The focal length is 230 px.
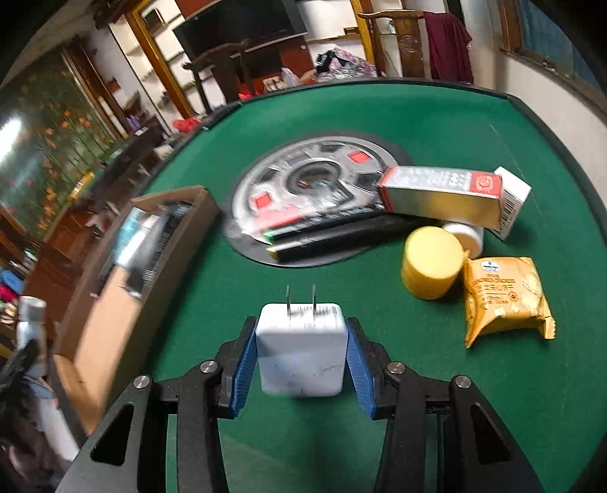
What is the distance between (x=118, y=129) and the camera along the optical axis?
2101mm

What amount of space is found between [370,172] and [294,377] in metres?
0.216

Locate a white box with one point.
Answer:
[512, 201]

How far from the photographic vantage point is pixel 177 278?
22.4 cm

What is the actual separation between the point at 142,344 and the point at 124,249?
13.8 cm

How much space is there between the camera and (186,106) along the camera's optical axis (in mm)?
2152

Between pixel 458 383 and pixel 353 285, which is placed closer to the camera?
pixel 458 383

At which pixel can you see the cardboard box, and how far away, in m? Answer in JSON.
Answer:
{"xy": [114, 303], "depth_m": 0.245}

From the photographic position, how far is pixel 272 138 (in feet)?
1.161

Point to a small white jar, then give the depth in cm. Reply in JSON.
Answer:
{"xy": [465, 235], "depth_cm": 13.0}

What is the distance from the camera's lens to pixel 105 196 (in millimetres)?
1162

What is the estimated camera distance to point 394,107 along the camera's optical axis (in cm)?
32.0

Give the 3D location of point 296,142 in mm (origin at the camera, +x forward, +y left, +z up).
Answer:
(320, 5, 180)

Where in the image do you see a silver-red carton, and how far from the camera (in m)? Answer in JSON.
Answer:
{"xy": [440, 195], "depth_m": 0.126}

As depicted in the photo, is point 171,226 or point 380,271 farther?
point 171,226

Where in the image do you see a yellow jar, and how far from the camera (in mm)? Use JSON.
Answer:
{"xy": [431, 267], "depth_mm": 128}

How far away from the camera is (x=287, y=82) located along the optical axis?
1453mm

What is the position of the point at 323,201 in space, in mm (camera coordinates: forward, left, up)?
(229, -24, 60)

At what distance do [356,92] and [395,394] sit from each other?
541 millimetres

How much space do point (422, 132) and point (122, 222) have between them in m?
0.493

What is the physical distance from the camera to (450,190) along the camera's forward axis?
0.119 metres

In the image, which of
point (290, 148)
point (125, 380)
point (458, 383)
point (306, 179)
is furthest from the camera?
point (290, 148)

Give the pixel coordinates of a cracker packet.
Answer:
(507, 300)
